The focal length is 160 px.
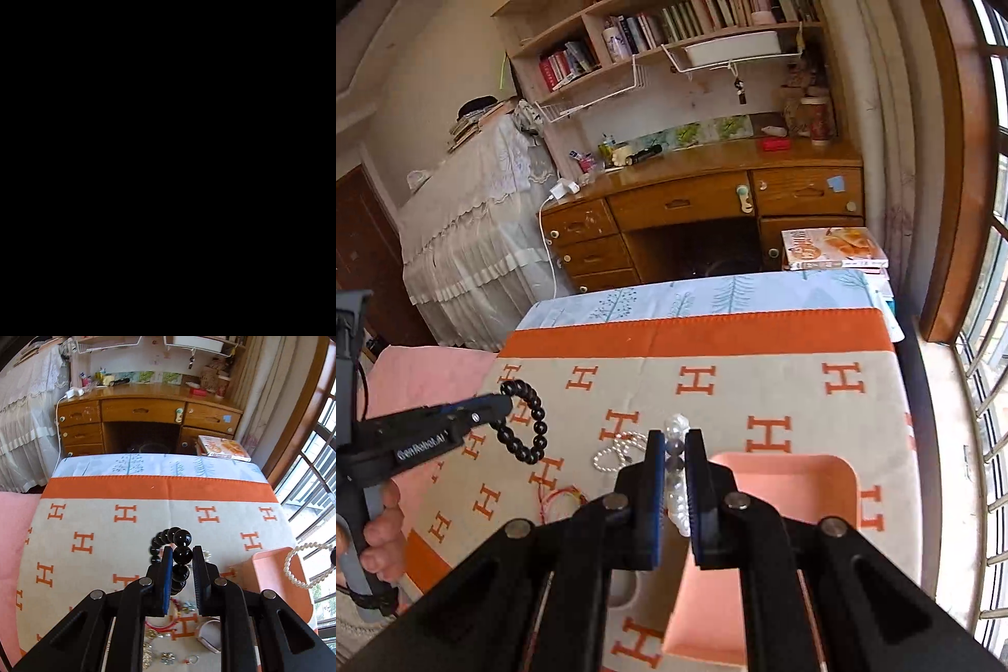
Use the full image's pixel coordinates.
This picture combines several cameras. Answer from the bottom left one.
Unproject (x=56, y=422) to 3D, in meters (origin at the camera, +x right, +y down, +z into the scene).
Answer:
(-0.709, -0.522, 0.722)

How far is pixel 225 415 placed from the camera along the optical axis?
78.3 cm

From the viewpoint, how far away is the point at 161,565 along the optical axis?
9.5cm

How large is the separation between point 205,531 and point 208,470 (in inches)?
7.99

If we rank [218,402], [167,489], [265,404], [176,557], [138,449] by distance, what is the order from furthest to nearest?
[138,449]
[218,402]
[265,404]
[167,489]
[176,557]

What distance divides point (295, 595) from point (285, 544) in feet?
0.440

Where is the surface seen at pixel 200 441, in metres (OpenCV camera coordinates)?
(0.159, -0.318, 0.750)

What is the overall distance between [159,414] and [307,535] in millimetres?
1018

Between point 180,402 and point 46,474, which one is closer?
point 180,402

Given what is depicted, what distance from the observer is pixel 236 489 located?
0.395 metres

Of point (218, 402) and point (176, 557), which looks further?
point (218, 402)

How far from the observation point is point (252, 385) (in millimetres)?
599

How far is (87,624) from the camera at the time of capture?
0.045m

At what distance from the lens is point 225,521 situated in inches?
12.95

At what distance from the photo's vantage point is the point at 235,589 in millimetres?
64

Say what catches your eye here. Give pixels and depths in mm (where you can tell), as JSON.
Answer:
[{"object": "pink tray", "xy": [266, 563], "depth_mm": 266}, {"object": "orange-and-cream H-patterned blanket", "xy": [98, 522], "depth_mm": 300}, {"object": "bracelet", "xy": [178, 558]}]

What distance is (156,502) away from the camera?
342mm

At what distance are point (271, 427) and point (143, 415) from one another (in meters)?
0.745
